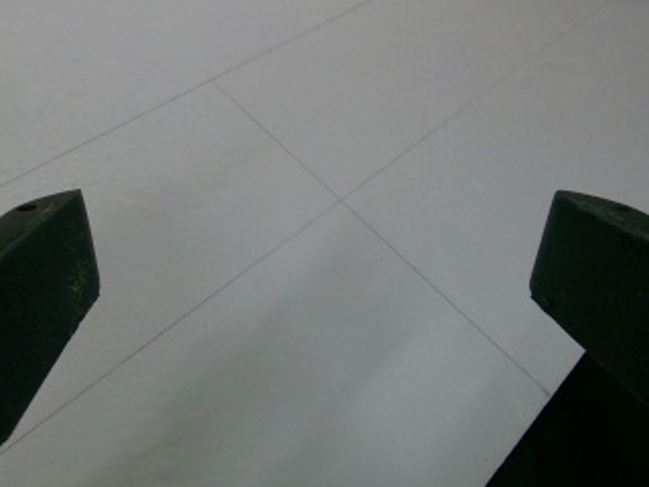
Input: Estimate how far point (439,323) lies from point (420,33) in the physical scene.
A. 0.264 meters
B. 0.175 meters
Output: B. 0.175 meters
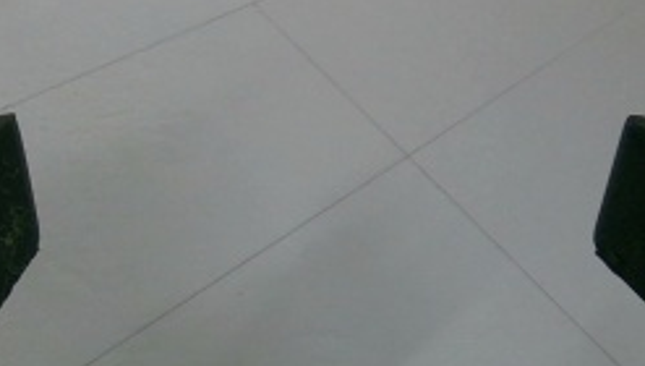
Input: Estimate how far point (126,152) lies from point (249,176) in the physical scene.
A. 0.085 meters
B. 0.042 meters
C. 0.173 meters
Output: B. 0.042 meters
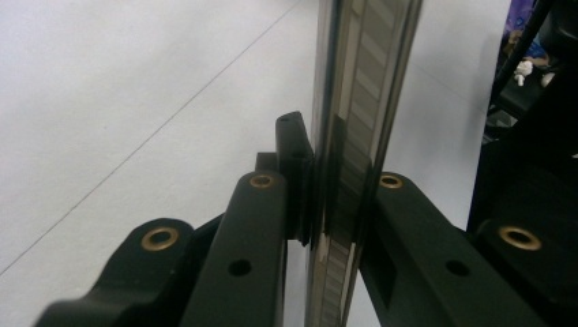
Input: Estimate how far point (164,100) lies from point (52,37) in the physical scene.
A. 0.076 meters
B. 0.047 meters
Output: A. 0.076 meters
